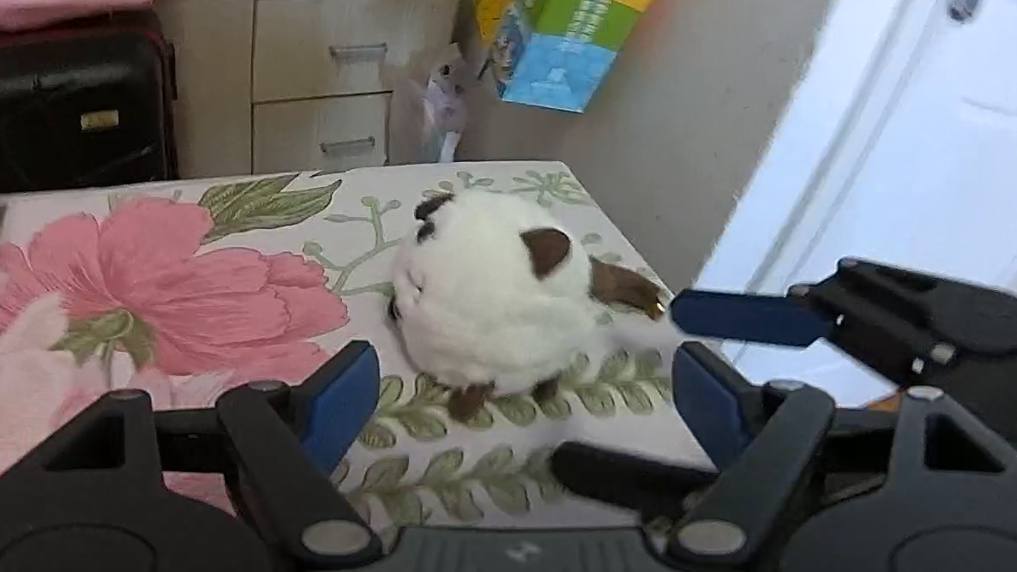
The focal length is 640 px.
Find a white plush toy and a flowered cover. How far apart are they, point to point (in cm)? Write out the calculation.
White plush toy: at (495, 307), depth ≈ 20.5 cm
Flowered cover: at (185, 291), depth ≈ 24.2 cm
Offset in the image plane ≈ 13.2 cm
Depth offset = 24.2 − 20.5 = 3.7 cm
Total distance = √(offset in the image plane² + depth offset²) = √(13.2² + 3.7²) = 13.7 cm
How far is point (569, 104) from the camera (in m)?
0.713
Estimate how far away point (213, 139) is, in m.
0.960
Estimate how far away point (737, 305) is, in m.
0.206
